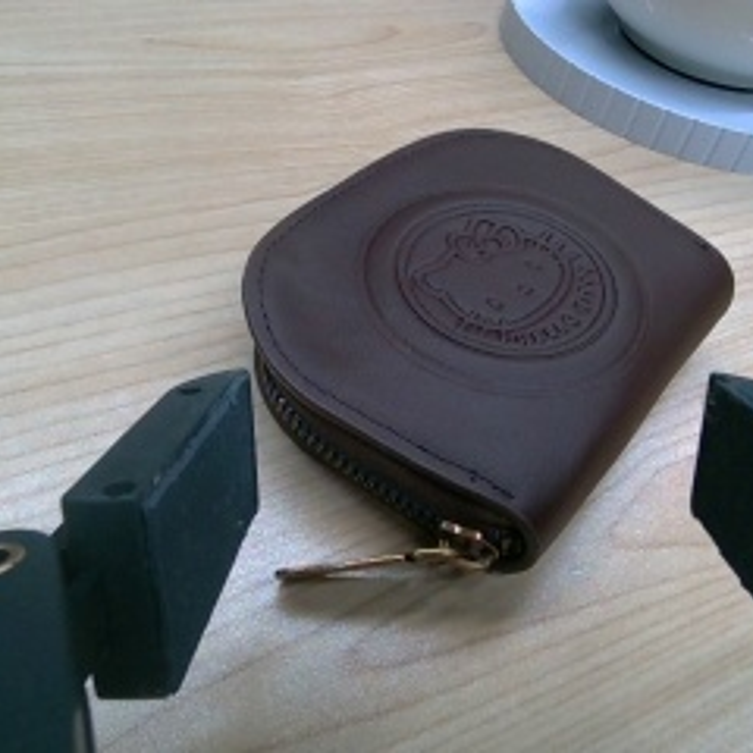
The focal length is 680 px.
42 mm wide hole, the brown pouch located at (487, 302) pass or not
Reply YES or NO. NO
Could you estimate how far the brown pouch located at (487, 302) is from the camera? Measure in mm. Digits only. 146
